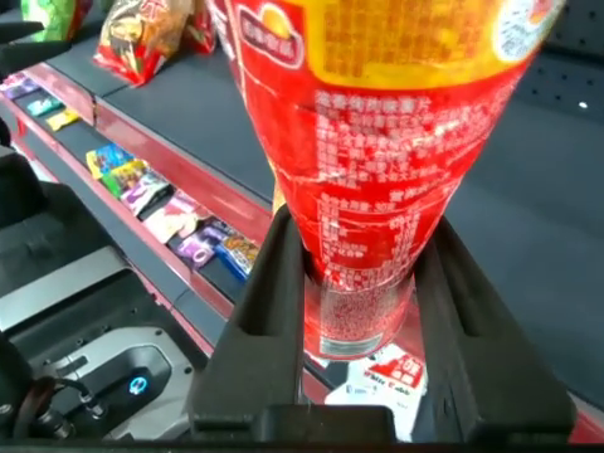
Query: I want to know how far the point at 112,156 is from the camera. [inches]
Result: It's about 49.3 in away.
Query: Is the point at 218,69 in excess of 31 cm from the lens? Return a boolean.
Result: True
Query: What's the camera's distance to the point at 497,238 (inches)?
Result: It's about 13.0 in away.
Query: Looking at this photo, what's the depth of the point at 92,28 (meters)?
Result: Somewhere near 0.842 m.
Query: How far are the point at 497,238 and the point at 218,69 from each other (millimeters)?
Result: I'd say 482 mm.
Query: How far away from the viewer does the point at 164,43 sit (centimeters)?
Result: Approximately 65.3 cm.
